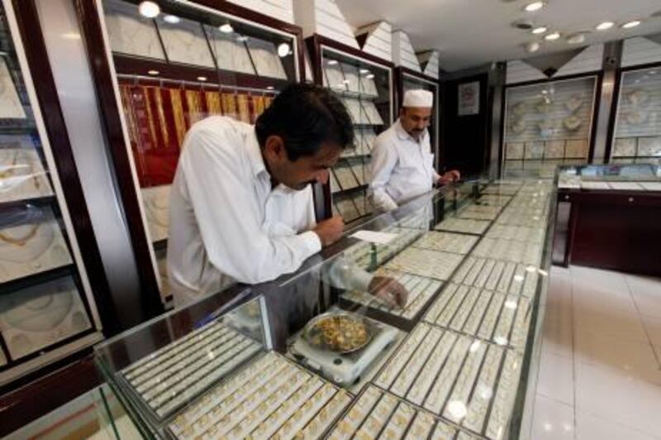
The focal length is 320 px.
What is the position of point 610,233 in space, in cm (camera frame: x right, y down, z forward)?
(280, 14, 317)

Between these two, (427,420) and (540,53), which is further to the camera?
(540,53)

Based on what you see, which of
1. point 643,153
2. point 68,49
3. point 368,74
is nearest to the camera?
point 68,49

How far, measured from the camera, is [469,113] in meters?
5.42

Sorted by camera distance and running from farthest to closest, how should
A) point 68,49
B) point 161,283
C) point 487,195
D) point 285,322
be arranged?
point 487,195 → point 161,283 → point 68,49 → point 285,322

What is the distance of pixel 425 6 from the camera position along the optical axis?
116 inches

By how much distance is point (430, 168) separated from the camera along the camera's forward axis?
2.72 meters

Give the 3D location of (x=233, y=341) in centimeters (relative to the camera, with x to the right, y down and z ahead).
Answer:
(-23, 29, 75)

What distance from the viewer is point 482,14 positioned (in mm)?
3193

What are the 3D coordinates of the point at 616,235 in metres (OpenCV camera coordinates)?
(2.83, 0.15, 3.13)

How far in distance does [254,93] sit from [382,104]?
6.23 feet

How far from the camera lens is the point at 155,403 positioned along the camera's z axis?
57 cm

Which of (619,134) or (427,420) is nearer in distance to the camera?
(427,420)

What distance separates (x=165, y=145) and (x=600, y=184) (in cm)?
394

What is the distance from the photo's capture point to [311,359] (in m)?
0.72

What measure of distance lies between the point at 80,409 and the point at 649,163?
5.04 m

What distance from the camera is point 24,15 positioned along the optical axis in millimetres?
1181

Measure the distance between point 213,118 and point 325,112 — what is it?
0.38 m

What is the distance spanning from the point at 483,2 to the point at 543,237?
2599mm

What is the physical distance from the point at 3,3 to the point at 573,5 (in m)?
4.21

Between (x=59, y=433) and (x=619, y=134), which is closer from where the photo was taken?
(x=59, y=433)

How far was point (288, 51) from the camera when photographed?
242 centimetres

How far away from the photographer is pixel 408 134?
249cm
